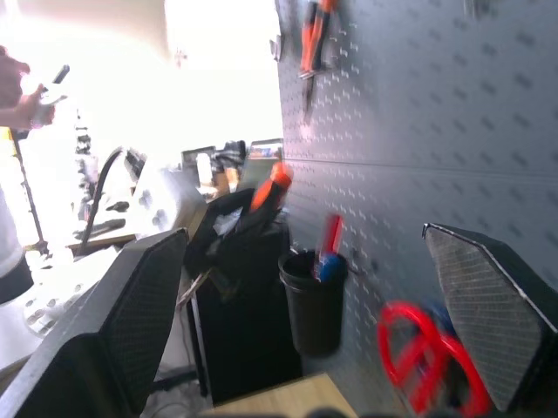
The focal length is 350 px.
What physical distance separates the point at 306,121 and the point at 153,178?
0.33m

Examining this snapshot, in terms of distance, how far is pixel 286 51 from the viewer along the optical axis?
57.0cm

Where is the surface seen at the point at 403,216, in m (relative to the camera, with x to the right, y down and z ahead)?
(0.124, 0.006, 0.331)

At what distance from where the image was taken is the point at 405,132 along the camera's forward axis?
0.31 m

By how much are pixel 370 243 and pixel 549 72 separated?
24.2 cm

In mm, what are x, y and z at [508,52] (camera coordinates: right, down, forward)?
(142, -96, 206)

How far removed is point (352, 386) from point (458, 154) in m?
0.41

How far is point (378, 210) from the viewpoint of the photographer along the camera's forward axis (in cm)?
37.2

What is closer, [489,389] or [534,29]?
[489,389]

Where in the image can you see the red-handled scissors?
(418,348)

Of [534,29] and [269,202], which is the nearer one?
[534,29]

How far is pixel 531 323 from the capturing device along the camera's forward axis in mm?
63

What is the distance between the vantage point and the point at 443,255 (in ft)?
0.32

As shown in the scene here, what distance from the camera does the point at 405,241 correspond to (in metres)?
0.33

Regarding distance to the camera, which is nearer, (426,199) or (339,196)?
(426,199)

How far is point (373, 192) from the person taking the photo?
1.241ft

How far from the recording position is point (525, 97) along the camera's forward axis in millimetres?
201

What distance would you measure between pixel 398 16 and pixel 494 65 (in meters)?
0.11
